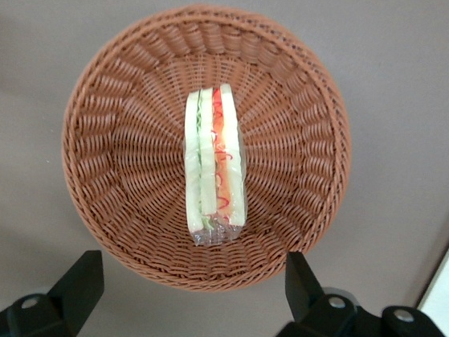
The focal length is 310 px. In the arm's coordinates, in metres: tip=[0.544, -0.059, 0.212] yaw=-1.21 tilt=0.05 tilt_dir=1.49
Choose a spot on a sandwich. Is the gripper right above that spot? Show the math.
Sandwich: at (216, 164)
Where the gripper would land: (208, 206)
Error right in the picture: about 0.006 m
Error up in the picture: about 0.030 m
Picture right, in the arm's axes = (cos(yaw), sin(yaw)) = (cos(-1.21), sin(-1.21)) = (0.353, -0.936)
Picture up, in the arm's axes = (-sin(yaw), cos(yaw)) = (0.936, 0.353)
Move = error right * picture right + error up * picture up = 0.006 * (0.353, -0.936) + 0.030 * (0.936, 0.353) = (0.030, 0.005) m
Goal = tip + move = (0.544, -0.059) + (0.030, 0.005) = (0.574, -0.054) m
Distance to move = sqrt(0.030^2 + 0.005^2) = 0.030 m
Lined up (within 0.02 m)? 0.030 >= 0.02, so no
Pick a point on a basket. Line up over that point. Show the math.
Basket: at (114, 201)
Where the gripper would land: (208, 206)
Error right in the picture: about -0.116 m
Error up in the picture: about -0.027 m
Picture right, in the arm's axes = (cos(yaw), sin(yaw)) = (cos(-1.21), sin(-1.21)) = (0.353, -0.936)
Picture up, in the arm's axes = (-sin(yaw), cos(yaw)) = (0.936, 0.353)
Move = error right * picture right + error up * picture up = -0.116 * (0.353, -0.936) + (-0.027) * (0.936, 0.353) = (-0.066, 0.099) m
Goal = tip + move = (0.544, -0.059) + (-0.066, 0.099) = (0.478, 0.040) m
Distance to move = sqrt((-0.066)^2 + 0.099^2) = 0.119 m
Lined up before the move (within 0.02 m)? 0.119 >= 0.02, so no
